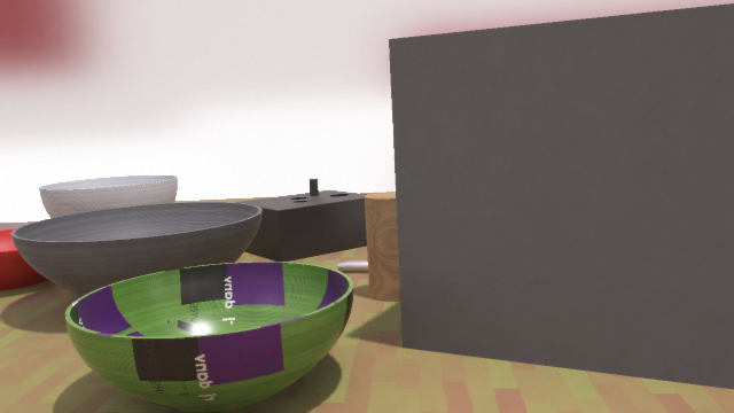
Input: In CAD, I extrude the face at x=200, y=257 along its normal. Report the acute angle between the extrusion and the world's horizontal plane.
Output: 34 deg
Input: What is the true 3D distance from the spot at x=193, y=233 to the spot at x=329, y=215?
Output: 184 mm
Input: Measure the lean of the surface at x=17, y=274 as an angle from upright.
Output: 51 deg
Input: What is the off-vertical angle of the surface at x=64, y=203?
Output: 11 deg
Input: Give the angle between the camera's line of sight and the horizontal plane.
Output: 8 deg
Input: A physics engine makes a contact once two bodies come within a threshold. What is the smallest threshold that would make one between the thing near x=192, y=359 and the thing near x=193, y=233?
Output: 37 mm
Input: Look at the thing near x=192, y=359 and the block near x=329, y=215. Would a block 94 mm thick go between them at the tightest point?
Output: yep
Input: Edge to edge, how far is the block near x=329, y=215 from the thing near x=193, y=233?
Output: 40 mm
